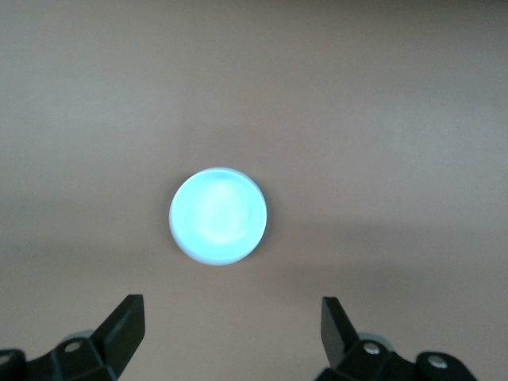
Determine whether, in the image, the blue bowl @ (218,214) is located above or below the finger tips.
The blue bowl @ (218,214) appears above the finger tips in the image.

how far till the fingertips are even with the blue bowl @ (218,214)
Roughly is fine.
25 cm or so.

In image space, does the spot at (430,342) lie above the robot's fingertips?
No.

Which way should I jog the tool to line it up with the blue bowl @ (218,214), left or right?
My answer: left.

